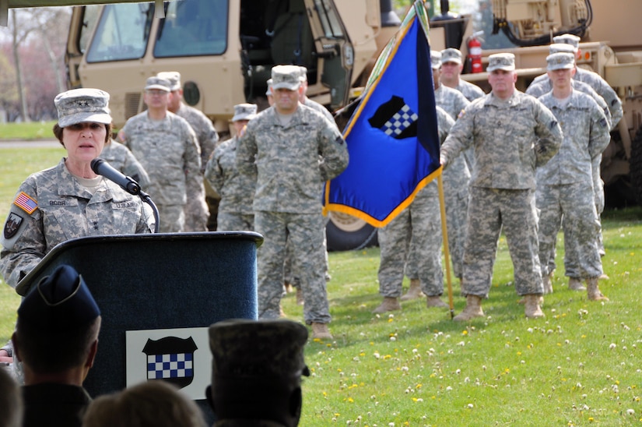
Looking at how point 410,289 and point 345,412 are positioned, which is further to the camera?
point 410,289

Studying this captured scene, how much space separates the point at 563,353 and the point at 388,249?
15.4 ft

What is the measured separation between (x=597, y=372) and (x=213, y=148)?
915 centimetres

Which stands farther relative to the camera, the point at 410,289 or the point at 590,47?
the point at 590,47

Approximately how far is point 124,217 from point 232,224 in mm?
12344

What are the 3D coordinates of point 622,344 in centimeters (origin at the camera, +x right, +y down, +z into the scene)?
(212, 92, 1517)

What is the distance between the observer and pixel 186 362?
6715 mm

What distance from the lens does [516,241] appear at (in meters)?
17.5

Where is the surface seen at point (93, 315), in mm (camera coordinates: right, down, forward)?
(-571, 257, 5414)

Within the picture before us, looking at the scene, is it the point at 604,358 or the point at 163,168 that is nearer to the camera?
the point at 604,358

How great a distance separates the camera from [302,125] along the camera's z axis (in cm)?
1706

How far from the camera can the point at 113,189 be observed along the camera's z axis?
8.67 m

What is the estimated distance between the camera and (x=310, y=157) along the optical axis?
56.0 ft

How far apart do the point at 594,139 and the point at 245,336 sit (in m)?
14.7

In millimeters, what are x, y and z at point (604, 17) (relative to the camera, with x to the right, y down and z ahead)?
(3871, -2675, 29453)

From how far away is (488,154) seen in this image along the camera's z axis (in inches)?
688

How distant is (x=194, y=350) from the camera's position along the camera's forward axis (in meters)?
6.71

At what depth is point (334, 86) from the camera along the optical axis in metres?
24.9

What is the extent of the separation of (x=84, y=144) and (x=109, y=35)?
16950 millimetres

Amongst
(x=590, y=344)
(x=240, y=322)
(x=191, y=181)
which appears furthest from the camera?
(x=191, y=181)

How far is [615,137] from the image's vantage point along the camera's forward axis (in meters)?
27.2

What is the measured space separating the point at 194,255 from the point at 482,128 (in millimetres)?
10937

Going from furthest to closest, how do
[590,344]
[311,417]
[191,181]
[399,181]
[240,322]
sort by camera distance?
[191,181] → [399,181] → [590,344] → [311,417] → [240,322]
